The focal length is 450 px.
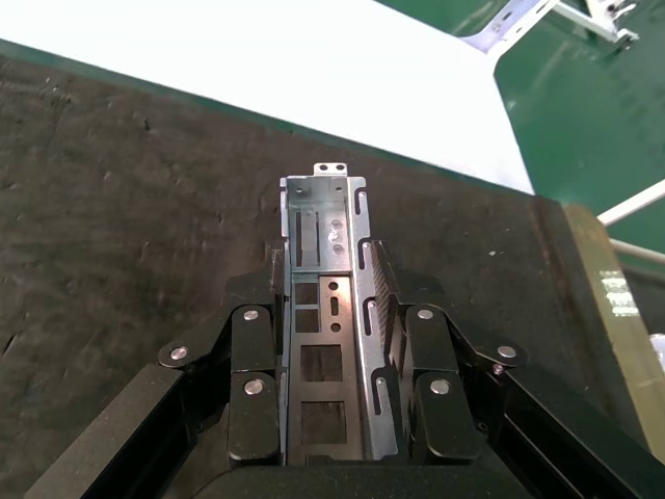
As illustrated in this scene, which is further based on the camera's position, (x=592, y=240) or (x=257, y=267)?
(x=592, y=240)

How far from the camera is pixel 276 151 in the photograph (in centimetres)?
23.2

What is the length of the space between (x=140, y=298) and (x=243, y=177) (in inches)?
3.07

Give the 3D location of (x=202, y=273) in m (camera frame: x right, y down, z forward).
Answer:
(-0.054, 0.010, 0.183)

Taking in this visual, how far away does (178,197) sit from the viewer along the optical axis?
193 mm

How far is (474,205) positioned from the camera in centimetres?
29.2

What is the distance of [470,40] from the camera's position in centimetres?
66.6

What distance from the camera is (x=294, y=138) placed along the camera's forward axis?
0.243m

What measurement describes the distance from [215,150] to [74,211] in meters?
0.071

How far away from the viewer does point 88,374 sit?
145 millimetres

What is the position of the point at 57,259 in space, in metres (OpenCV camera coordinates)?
(-0.101, 0.004, 0.158)

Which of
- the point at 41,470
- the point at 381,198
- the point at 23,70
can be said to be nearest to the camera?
the point at 41,470

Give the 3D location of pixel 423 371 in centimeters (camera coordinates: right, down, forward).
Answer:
(2.0, 2.7, 10.1)

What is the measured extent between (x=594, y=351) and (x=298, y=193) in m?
0.213

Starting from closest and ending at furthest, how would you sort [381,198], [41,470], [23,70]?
[41,470] < [23,70] < [381,198]

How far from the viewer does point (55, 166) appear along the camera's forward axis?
0.173 metres

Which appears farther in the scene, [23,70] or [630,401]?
[630,401]

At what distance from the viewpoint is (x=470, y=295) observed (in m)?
0.254

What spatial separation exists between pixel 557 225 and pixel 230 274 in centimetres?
23.9

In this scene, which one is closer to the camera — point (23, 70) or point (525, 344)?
point (23, 70)

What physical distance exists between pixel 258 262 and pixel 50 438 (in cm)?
10.0

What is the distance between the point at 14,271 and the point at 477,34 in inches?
26.89

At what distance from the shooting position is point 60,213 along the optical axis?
166 mm
